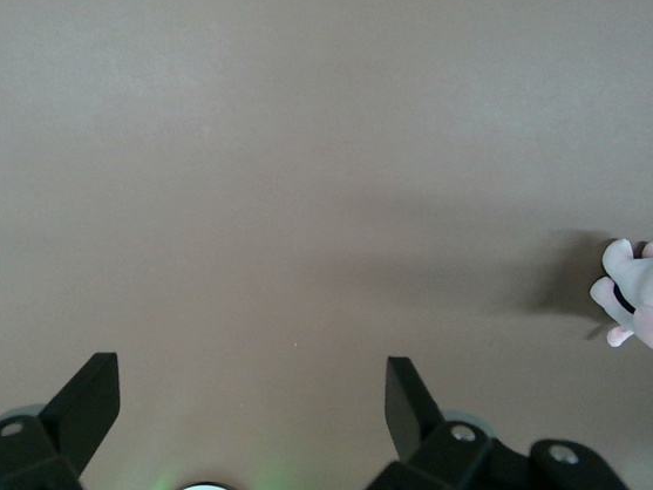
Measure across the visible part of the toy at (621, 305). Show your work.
Real size ≈ 13.3 cm
Edges: (621, 239), (621, 344)
Apparent size = 344 − 239 = 105 px
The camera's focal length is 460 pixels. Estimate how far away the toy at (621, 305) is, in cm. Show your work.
Depth = focal length × real size / apparent size = 460 × 13.3 / 105 = 58.3 cm
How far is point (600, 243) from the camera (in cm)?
58.0
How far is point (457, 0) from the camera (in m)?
0.531
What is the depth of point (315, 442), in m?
0.640
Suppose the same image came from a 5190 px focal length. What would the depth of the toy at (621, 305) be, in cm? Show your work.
Depth = focal length × real size / apparent size = 5190 × 13.3 / 105 = 657.4 cm
